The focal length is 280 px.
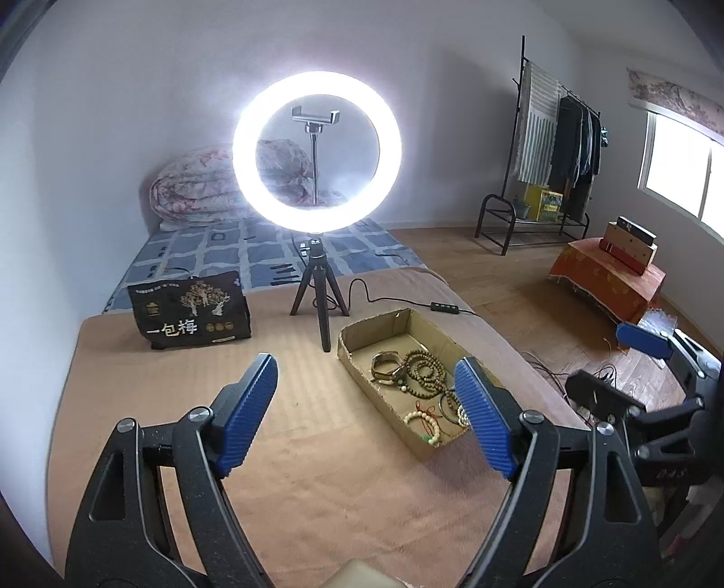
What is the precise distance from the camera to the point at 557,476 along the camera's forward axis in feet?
0.92

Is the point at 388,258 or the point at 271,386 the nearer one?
the point at 271,386

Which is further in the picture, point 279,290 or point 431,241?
point 431,241

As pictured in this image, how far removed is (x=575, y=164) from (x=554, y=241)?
3.070ft

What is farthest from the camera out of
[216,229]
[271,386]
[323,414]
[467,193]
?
[467,193]

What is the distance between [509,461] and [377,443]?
1.115 ft

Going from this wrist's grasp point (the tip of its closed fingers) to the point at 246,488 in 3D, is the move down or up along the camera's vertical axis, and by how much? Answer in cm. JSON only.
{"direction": "down", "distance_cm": 23.0}

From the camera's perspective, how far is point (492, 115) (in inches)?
69.58

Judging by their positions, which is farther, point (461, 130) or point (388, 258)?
point (461, 130)

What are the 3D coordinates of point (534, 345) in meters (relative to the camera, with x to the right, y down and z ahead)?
(0.744, 0.257, 1.022)

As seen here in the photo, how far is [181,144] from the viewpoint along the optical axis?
1.12m

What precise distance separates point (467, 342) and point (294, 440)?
400 mm

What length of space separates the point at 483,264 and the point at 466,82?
54.23 inches

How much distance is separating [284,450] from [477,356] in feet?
1.33

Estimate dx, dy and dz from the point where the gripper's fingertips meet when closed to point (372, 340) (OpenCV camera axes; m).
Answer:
(0.019, 0.068, 0.396)

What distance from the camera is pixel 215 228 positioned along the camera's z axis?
101.4 cm

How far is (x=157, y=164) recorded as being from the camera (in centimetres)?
97.8

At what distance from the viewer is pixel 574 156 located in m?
1.54

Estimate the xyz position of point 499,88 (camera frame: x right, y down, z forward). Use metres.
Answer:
(1.118, -1.618, 1.647)

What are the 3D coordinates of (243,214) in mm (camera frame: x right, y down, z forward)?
(-514, -310, 1103)

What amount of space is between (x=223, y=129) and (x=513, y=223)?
6.265 feet

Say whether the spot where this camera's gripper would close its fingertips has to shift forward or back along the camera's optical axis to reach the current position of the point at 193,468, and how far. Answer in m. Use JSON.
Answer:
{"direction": "back", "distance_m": 0.079}

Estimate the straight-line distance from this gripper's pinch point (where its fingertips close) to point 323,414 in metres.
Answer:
0.31

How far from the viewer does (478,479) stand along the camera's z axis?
300 millimetres

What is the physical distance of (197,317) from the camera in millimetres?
456

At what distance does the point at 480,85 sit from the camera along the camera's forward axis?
5.240 feet

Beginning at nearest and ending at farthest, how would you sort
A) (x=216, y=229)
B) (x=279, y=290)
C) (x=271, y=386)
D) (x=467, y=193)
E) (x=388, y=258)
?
1. (x=271, y=386)
2. (x=279, y=290)
3. (x=388, y=258)
4. (x=216, y=229)
5. (x=467, y=193)
